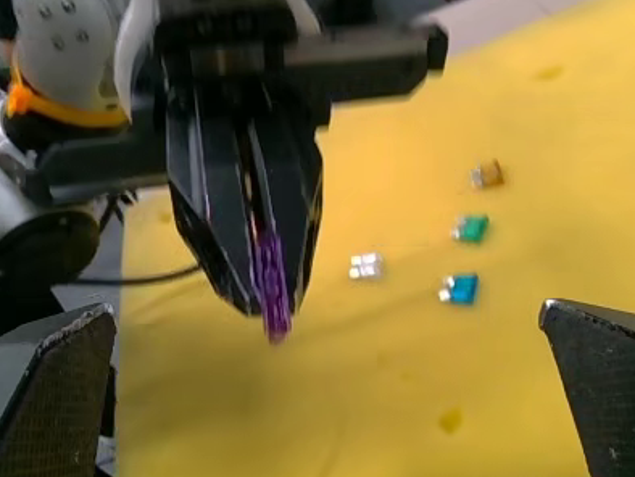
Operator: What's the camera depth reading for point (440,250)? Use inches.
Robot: Approx. 14.8in
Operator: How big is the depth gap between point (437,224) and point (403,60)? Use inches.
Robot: Approx. 8.6in
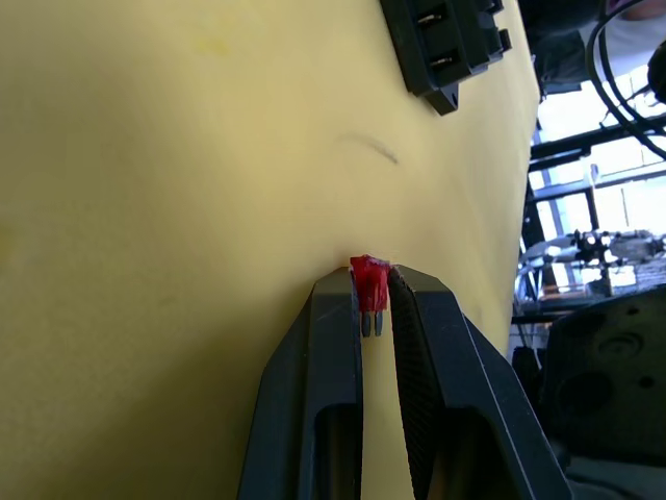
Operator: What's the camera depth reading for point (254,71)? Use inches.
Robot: Approx. 3.4in
